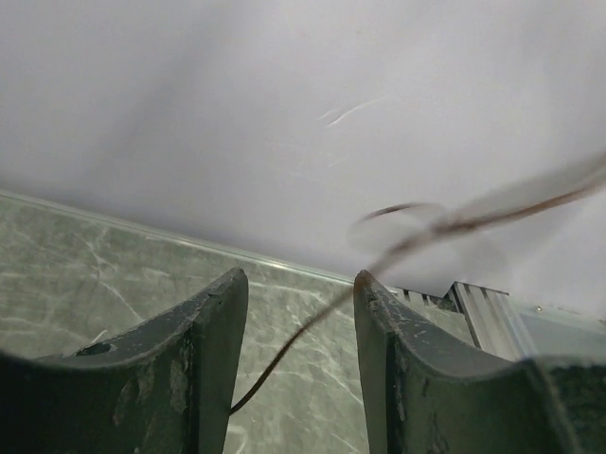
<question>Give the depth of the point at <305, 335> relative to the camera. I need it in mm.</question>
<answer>approximately 452 mm</answer>
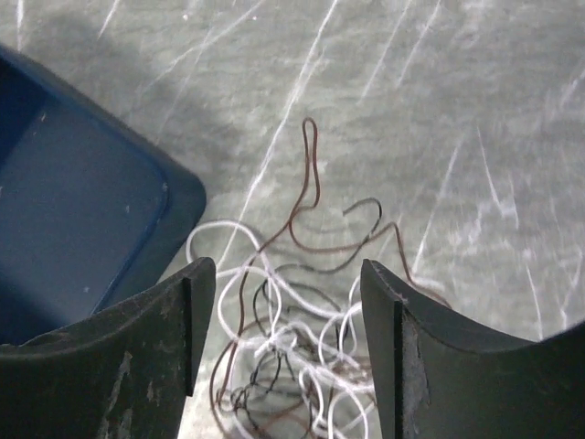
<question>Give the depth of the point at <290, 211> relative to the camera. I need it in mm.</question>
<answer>approximately 262 mm</answer>
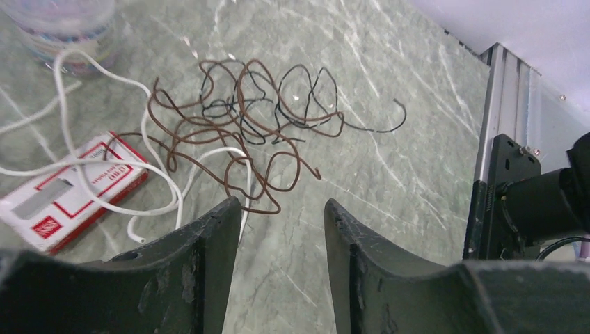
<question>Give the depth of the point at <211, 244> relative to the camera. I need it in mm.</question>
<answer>approximately 96 mm</answer>
